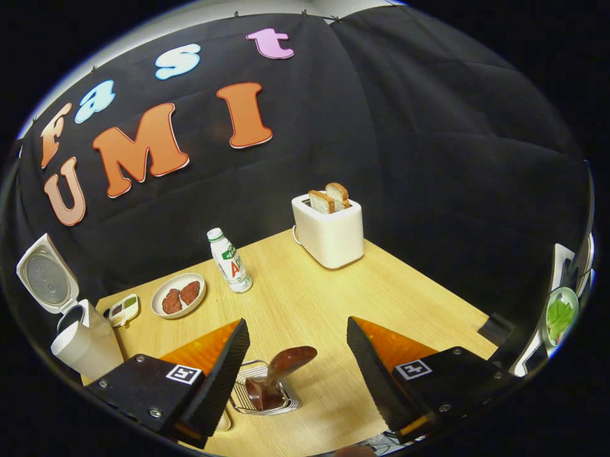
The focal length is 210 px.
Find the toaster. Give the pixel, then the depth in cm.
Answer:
[328,231], 45.1 cm

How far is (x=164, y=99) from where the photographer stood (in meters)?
0.440

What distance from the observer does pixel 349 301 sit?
399mm

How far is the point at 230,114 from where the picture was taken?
1.880ft

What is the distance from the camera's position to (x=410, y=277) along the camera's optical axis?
419 mm

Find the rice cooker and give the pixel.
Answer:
(82, 346)

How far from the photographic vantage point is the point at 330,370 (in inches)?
10.11

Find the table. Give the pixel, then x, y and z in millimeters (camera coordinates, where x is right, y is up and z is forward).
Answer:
(317,298), at (29, -176, 428)

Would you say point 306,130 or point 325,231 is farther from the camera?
point 306,130

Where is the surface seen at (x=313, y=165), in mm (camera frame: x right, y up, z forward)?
(36, 280, 773)

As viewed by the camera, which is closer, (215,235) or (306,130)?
(215,235)

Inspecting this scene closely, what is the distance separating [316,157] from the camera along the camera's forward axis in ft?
2.501

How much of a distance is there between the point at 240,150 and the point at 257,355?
2.260 ft

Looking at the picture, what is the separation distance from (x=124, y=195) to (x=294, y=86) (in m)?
0.786

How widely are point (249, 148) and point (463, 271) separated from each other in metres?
0.977

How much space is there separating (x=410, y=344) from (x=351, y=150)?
85.0 cm

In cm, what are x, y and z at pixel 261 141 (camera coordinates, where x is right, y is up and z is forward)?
(-15.1, 35.2, 65.9)

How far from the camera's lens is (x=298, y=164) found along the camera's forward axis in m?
0.748

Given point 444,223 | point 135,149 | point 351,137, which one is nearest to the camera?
point 135,149

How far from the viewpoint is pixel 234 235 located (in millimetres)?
766
